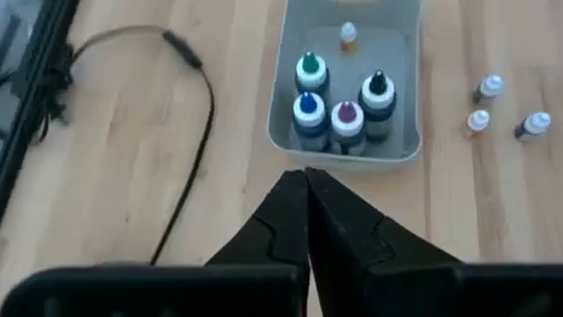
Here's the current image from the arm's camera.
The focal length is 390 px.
Operator: Would you mind estimating how wide the blue-tipped bottle at (x=311, y=114) is?
Robot: 31 mm.
Operator: How far would I have to move to get from the blue-tipped bottle at (x=311, y=114) to the tray at (x=377, y=4) in a straight line?
Robot: 170 mm.
Operator: Can you tell how far the purple-tipped at (x=348, y=114) is from the camera?
Robot: 329 mm.
Operator: The tray at (x=377, y=4) and the blue-tipped bottle at (x=311, y=114): which one is nearer to the camera?
Robot: The blue-tipped bottle.
